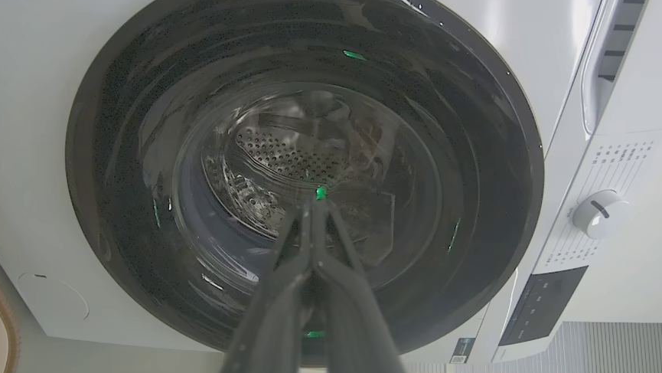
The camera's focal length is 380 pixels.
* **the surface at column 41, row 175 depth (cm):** 43.8
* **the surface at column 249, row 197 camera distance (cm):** 48.2
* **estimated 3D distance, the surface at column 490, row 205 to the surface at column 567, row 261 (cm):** 17.9
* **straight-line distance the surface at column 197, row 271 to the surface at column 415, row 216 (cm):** 27.9
